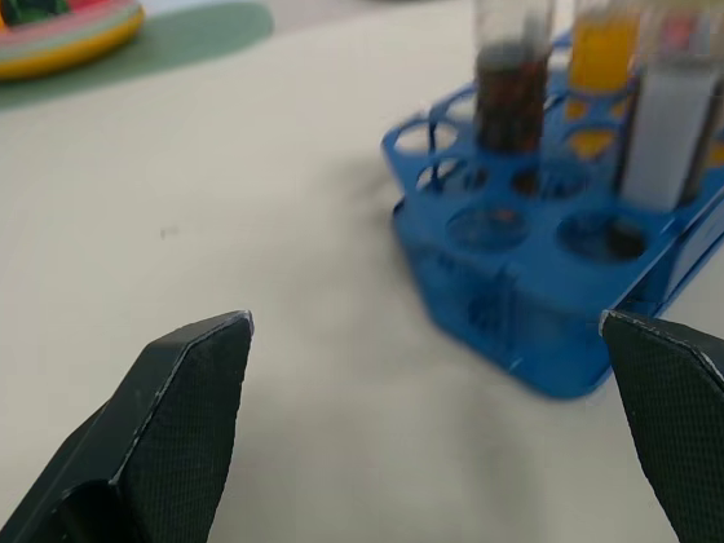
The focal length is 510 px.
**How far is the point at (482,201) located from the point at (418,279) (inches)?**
1.8 inches

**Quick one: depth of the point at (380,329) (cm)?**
19.3 centimetres

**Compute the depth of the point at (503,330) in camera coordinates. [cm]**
17.0 centimetres

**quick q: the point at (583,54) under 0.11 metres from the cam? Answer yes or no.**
no

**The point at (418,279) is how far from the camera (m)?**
0.208 metres

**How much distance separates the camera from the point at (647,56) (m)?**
0.145 metres

